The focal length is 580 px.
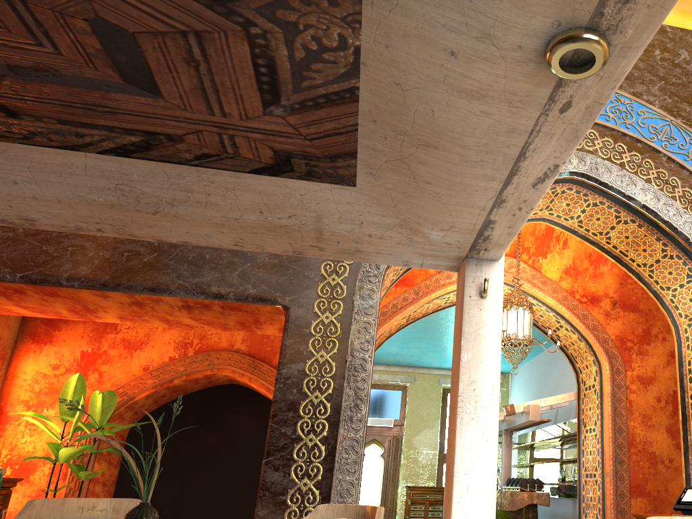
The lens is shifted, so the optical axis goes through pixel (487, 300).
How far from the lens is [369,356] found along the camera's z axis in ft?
16.0

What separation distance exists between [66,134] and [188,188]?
0.47m

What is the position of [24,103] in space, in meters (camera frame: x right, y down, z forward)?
(-1.68, -0.71, 2.09)

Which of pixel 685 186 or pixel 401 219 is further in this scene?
pixel 685 186

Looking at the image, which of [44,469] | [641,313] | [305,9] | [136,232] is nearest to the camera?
[305,9]

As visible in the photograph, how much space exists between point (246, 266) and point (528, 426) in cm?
642

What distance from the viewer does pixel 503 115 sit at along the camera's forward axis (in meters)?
1.92

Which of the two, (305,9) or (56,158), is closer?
(305,9)

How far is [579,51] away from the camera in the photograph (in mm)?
1629

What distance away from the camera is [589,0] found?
1459 mm

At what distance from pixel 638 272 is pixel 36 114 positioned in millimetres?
5969

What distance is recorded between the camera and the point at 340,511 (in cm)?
329

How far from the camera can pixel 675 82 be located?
6.67 meters

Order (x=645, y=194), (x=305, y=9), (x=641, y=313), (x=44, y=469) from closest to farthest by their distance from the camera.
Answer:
(x=305, y=9) < (x=645, y=194) < (x=44, y=469) < (x=641, y=313)

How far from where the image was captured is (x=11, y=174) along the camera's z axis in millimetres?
2473

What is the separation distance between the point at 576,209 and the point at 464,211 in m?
4.16

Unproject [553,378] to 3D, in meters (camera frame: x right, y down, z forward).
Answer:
(1.57, 1.76, 12.97)

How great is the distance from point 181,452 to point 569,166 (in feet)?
21.2

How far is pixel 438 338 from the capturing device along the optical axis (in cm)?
1290

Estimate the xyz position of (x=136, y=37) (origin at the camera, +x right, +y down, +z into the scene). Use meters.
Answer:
(-1.08, -0.80, 1.76)

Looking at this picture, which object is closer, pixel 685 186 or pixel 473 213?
pixel 473 213

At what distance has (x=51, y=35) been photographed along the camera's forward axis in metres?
1.76

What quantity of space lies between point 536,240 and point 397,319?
245 cm
